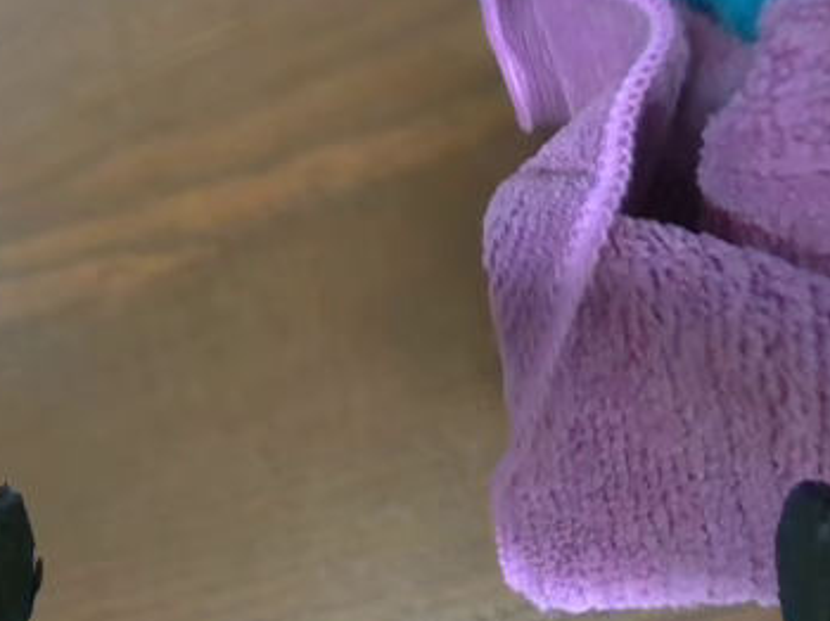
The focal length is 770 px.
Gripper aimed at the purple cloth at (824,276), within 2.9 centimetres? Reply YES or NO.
NO
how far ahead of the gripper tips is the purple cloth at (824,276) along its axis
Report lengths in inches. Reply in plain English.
The along-axis distance from the fingertips to the purple cloth at (824,276) works out to 1.5 inches.
